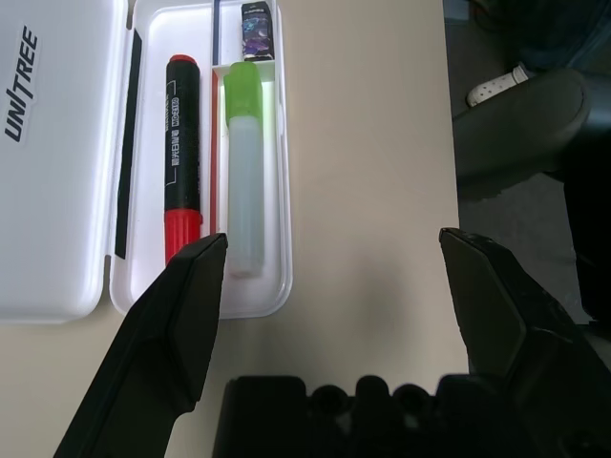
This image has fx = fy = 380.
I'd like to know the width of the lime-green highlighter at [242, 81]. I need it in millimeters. It measures about 18 mm.
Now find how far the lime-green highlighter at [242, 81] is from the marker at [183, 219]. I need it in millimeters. Just about 80 mm.
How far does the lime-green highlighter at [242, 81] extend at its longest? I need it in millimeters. I'd guess 115 mm.
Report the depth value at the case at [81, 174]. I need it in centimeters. The case at [81, 174] sits about 18.1 cm away.
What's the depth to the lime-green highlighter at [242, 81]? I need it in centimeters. Roughly 20.0 cm.
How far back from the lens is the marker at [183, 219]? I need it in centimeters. 18.6 cm, roughly.
